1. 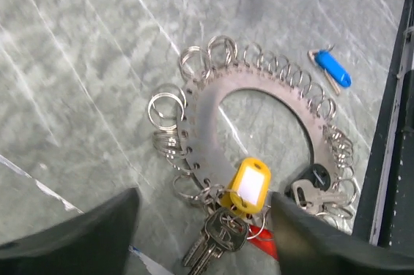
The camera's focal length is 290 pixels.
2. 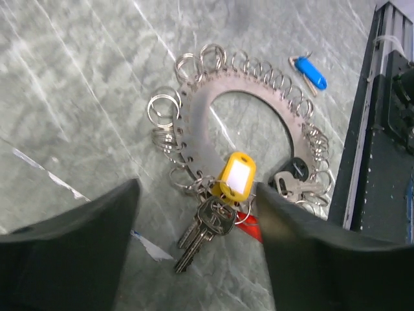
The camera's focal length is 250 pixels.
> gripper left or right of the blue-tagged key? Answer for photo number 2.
left
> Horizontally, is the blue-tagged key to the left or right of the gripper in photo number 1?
right
